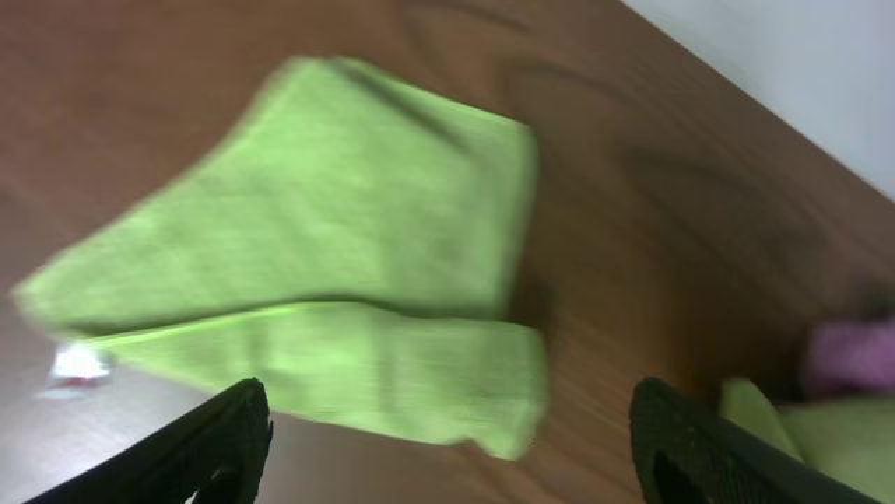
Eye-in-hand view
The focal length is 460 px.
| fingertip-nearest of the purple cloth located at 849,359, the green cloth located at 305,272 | the green cloth |
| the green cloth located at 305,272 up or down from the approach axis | down |
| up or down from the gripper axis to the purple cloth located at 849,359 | down |
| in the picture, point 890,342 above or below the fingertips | above |
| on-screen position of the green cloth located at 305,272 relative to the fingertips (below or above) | above |
